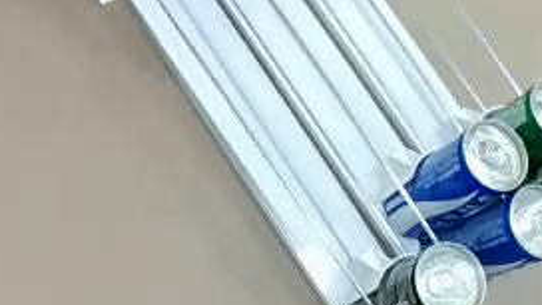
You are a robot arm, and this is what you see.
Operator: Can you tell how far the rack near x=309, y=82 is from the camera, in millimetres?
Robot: 595 millimetres, roughly.
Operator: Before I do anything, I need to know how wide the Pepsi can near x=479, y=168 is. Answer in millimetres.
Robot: Best guess: 50 millimetres.
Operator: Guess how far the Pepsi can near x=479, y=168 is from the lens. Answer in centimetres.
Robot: Approximately 47.1 centimetres.
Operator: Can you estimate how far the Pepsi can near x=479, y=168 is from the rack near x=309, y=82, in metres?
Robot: Around 0.192 metres.
